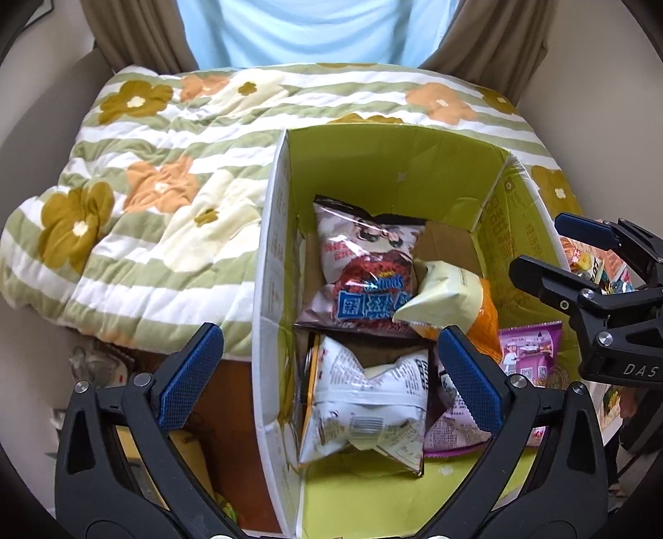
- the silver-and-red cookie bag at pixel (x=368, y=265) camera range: 0.213 m
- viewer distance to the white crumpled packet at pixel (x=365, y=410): 0.146 m
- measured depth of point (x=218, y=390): 0.766 m
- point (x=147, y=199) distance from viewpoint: 0.526 m
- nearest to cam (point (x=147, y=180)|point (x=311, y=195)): point (x=311, y=195)
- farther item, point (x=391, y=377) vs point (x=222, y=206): point (x=222, y=206)
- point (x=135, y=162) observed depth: 0.533 m
